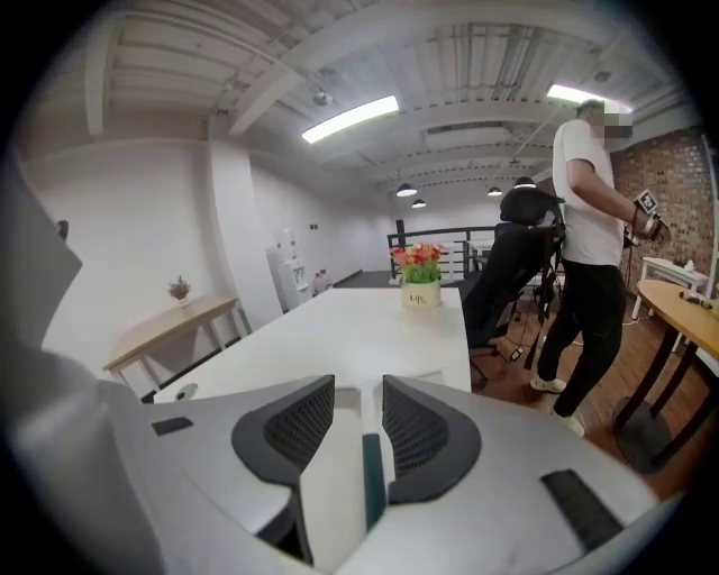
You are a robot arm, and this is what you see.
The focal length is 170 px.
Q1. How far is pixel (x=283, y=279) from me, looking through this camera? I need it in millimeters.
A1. About 2335 millimeters from the camera.

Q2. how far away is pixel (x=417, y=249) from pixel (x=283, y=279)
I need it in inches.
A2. About 90.5 inches, straight-line.

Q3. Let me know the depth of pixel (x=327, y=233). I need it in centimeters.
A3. The depth is 351.0 centimeters.

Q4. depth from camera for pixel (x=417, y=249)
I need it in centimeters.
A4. Around 42.2 centimeters.

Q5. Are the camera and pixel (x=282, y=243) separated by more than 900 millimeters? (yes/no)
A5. Yes

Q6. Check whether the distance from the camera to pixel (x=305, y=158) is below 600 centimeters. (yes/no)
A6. Yes

